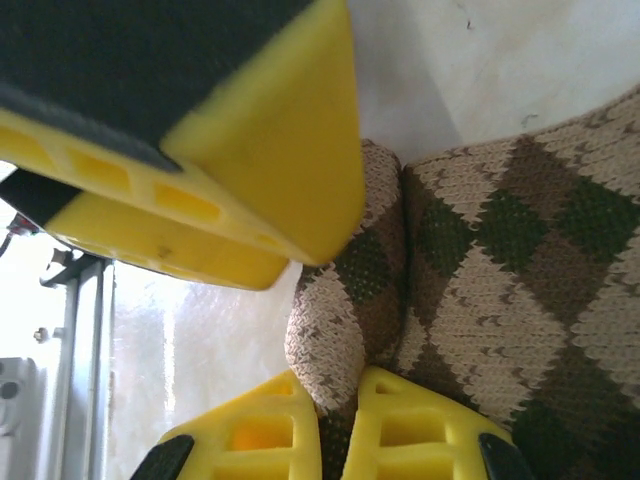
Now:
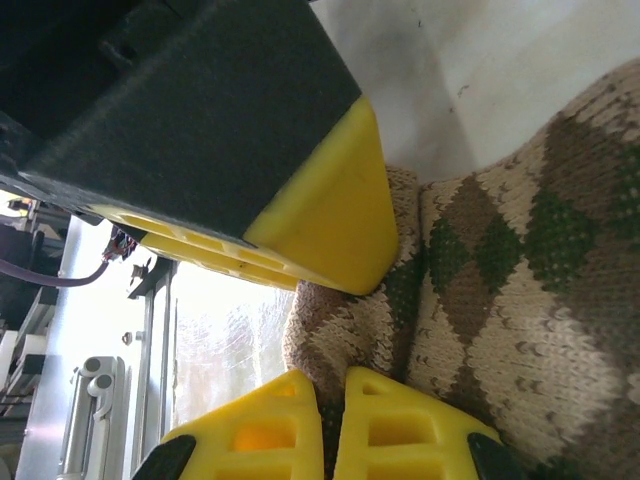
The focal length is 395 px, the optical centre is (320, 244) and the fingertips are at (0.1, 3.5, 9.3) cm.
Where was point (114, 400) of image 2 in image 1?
[23, 412]
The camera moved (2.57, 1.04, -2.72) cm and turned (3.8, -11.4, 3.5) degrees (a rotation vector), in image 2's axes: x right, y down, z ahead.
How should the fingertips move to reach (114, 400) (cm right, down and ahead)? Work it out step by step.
Same point in image 1: (23, 412)
Lens distortion: small
Without the rotation = (23, 412) rotated by (-3.8, 11.4, -3.5) degrees = (135, 437)
Disparity in y = 437 - 400 = 37 px
Pixels from centre = 437 - 244 = 193 px
Depth = (focal length * move down - pixels from centre * move ahead) / disparity = (395 * 1.04 - 193 * (-2.72)) / 37 = (410.8 - (-524.96)) / 37 = 935.76 / 37 = 25.3 cm
Right of the camera ≈ -13.4 cm
Down from the camera ≈ 10.1 cm
Offset = (right, down, depth) - fingertips = (-13.4, 10.1, 25.3) - (0.1, 3.5, 9.3) = (-13.5, 6.6, 16.0) cm
If I closed now, would that point be between the fingertips? no
